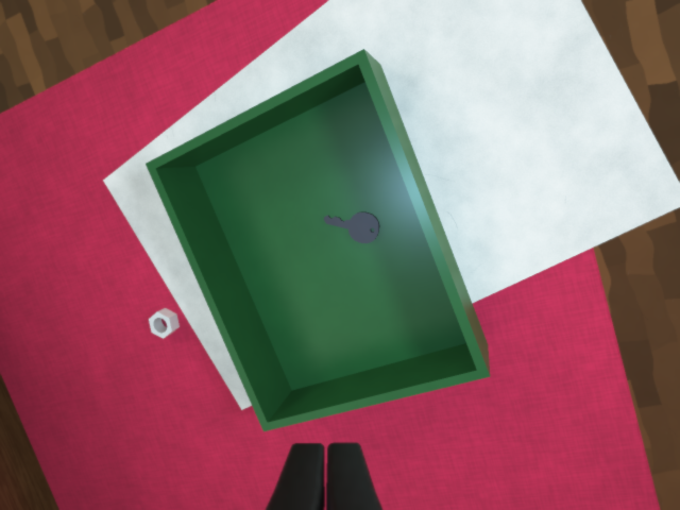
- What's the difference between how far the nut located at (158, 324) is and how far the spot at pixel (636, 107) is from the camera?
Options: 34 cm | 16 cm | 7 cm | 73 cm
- 16 cm
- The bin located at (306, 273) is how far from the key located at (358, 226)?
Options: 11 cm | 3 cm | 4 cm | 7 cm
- 7 cm
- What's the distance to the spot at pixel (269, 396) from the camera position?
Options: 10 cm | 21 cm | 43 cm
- 43 cm
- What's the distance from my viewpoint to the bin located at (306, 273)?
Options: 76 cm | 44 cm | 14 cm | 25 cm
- 44 cm
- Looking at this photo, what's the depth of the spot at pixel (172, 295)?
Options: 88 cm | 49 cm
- 49 cm
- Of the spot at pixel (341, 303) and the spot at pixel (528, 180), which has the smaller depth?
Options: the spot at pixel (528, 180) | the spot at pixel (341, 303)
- the spot at pixel (528, 180)
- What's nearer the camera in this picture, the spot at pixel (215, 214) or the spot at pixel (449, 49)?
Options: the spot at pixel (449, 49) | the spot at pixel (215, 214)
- the spot at pixel (449, 49)
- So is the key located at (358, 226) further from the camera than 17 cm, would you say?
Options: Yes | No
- Yes
